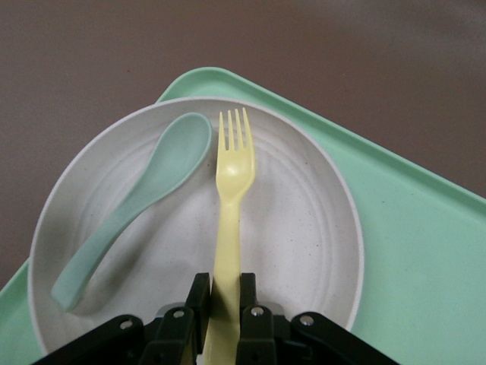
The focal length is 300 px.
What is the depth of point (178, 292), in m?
0.185
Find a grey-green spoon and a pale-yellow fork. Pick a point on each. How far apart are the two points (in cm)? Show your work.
Grey-green spoon: pixel (137, 205), depth ≈ 17.8 cm
Pale-yellow fork: pixel (234, 175), depth ≈ 18.2 cm
Gap in the image plane ≈ 6.2 cm
Depth gap = 18.2 − 17.8 = 0.4 cm
Total distance = √(gap in the image plane² + depth gap²) = √(6.2² + 0.4²) = 6.2 cm
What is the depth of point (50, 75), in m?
0.256
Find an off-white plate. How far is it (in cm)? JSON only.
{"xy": [304, 228], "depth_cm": 19.0}
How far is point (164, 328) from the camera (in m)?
0.109
